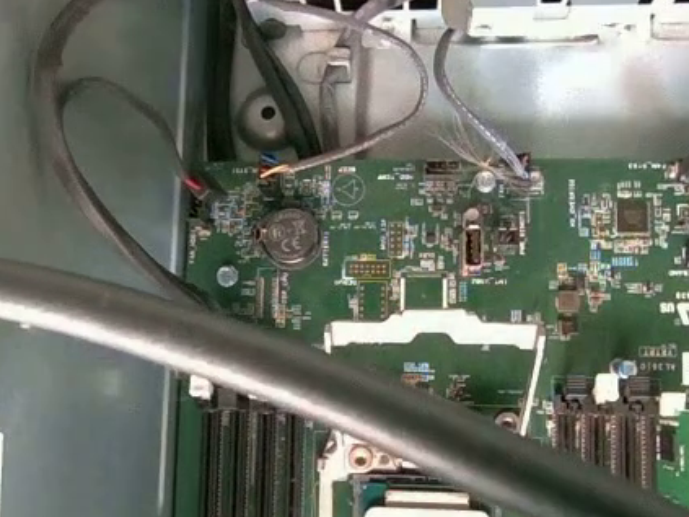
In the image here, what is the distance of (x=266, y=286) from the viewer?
24.0cm

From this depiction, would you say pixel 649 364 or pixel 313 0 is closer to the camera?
pixel 649 364

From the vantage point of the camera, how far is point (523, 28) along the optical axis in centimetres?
16.8

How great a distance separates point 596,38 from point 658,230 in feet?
0.27

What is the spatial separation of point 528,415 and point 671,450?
0.150ft

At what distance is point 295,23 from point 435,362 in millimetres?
151

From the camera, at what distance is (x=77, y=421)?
16.7cm

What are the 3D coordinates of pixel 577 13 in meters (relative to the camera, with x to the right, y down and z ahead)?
(0.057, -0.060, 0.162)

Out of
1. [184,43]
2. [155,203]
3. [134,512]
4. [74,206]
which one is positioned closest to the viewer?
[74,206]

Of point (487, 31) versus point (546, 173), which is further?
point (546, 173)

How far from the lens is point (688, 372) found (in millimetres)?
218

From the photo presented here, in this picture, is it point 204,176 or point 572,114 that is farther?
point 572,114

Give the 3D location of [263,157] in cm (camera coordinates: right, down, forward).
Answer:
(-2.8, -3.5, 22.9)

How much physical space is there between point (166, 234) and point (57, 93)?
0.08m

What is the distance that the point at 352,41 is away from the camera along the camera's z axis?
267 millimetres

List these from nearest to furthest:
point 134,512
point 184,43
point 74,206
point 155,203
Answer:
point 74,206, point 134,512, point 155,203, point 184,43

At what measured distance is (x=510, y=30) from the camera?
0.17 metres

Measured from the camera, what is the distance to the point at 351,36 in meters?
0.27

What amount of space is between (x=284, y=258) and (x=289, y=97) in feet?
0.23

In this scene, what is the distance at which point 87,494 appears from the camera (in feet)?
0.56

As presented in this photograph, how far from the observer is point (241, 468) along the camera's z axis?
22.5cm

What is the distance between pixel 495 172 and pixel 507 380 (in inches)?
2.98

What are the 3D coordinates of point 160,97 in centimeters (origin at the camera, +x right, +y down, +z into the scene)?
(-6.4, -5.5, 22.8)
